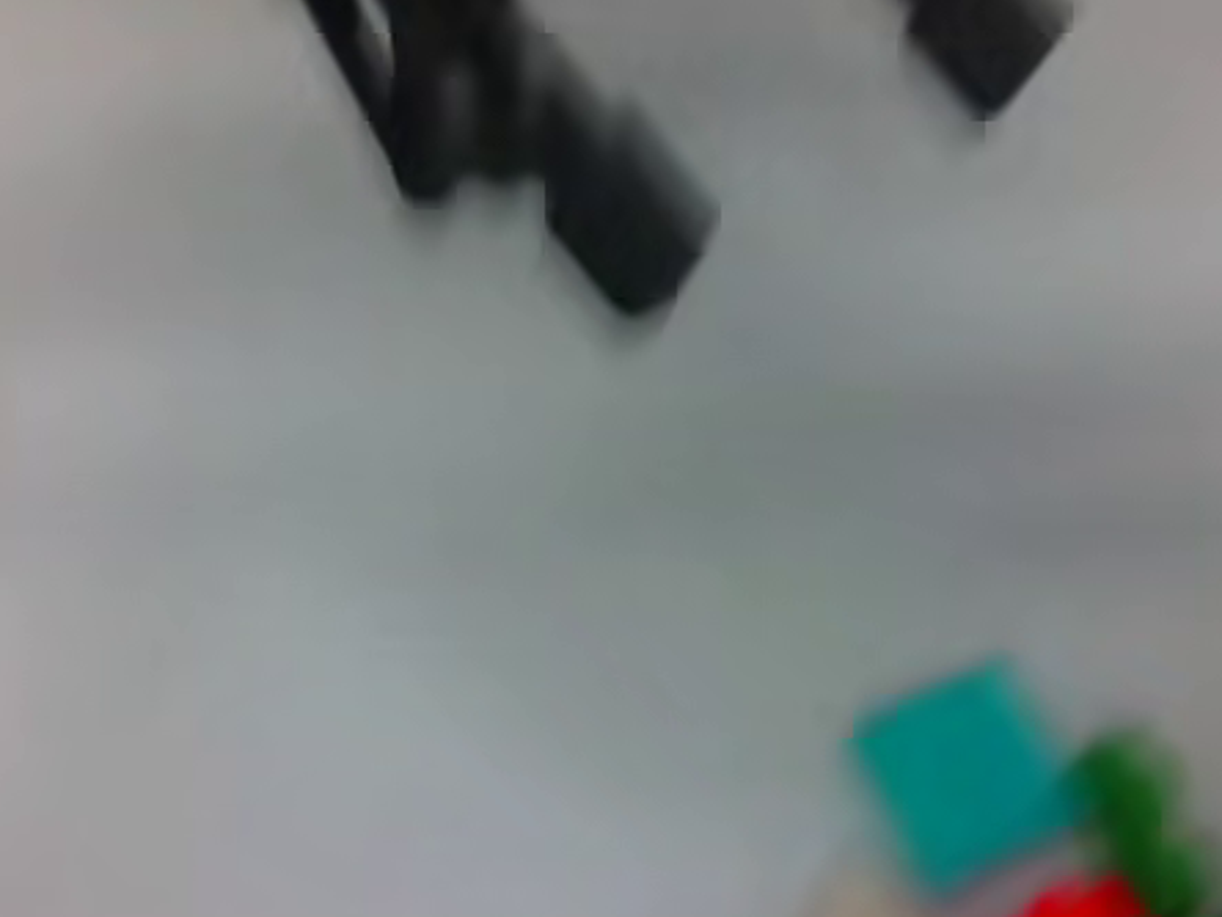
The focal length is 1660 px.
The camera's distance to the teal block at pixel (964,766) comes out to 30.4 cm.
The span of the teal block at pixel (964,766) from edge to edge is 3.4 cm.
